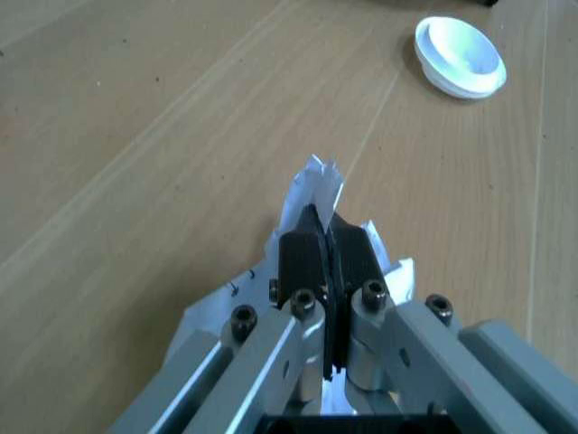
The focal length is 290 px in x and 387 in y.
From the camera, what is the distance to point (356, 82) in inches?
11.36

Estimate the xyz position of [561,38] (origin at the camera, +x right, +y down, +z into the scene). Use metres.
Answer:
(0.373, -0.185, 0.393)

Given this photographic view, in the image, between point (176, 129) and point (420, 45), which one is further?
point (420, 45)

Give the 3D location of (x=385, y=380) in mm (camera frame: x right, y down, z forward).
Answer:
(31, 37, 91)

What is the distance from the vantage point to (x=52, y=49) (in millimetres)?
249

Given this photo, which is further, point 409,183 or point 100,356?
point 409,183

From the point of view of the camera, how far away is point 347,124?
0.862 feet

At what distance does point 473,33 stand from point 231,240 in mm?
304

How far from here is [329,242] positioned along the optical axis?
0.387ft

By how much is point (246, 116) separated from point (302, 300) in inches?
7.23

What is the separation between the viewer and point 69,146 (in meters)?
0.21

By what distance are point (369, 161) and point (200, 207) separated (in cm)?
14.1

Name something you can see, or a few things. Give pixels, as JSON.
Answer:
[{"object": "small white disc", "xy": [458, 55]}]

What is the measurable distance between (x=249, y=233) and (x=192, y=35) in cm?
17.4

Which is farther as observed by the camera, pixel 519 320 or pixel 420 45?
pixel 420 45

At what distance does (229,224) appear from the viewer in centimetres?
20.5

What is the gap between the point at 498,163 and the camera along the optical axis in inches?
10.62

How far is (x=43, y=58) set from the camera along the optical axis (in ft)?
0.80
